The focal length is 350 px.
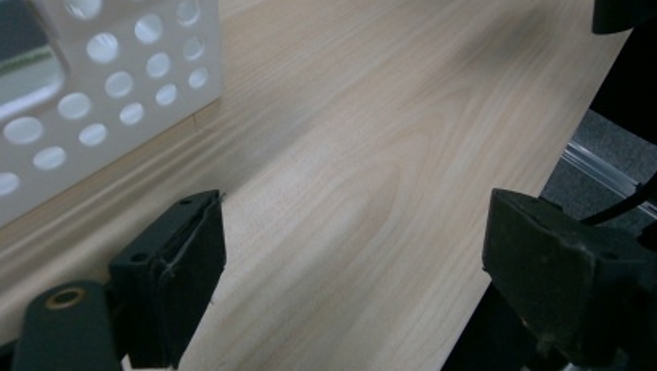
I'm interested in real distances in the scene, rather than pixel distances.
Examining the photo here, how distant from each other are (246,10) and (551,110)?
190 mm

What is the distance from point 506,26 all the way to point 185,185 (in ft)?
0.77

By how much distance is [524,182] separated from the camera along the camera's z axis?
0.17 m

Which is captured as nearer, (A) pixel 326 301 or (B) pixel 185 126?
(A) pixel 326 301

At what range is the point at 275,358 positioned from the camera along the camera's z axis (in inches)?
4.64

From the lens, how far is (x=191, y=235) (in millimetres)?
76

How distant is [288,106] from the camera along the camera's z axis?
0.567 ft

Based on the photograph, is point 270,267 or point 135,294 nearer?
point 135,294

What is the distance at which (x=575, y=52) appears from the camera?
0.776 ft

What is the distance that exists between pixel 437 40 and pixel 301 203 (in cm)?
14.7

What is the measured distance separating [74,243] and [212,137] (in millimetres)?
66

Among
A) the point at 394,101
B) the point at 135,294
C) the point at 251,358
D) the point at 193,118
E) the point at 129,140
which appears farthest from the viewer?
the point at 394,101

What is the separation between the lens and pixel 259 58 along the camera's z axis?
18.6cm

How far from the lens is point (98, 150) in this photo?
0.13m

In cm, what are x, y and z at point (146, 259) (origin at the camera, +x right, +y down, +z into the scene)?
(-3.3, 1.3, 6.3)

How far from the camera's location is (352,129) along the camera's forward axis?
0.17m

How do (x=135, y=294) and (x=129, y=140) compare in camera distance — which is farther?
(x=129, y=140)

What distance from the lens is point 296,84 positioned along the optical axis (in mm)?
182

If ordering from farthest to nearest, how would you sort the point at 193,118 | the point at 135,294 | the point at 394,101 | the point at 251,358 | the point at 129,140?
the point at 394,101, the point at 193,118, the point at 129,140, the point at 251,358, the point at 135,294

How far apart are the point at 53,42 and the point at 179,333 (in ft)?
0.27

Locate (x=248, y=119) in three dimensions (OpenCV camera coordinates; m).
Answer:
(-0.038, -0.031, 0.165)

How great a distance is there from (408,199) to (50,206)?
14.3 centimetres

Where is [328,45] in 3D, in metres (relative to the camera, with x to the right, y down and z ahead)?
(0.000, -0.081, 0.200)
